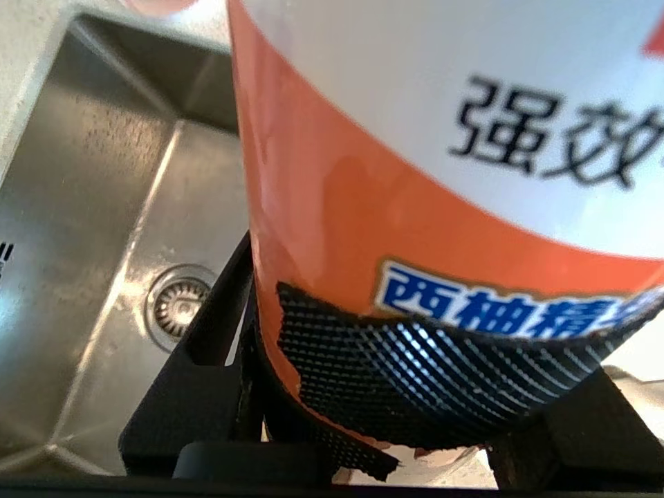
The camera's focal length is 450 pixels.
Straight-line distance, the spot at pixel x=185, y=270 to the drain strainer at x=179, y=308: 0.05 m.
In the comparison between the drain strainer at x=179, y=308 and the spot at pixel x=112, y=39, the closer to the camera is the spot at pixel x=112, y=39.
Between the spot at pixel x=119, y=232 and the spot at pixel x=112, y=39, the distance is 0.24 m.
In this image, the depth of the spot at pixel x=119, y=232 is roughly 0.58 m.
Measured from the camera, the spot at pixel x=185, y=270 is 0.59 m away.
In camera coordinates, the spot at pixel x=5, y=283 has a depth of 0.45 m.
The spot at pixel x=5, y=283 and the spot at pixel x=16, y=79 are 0.20 m apart.
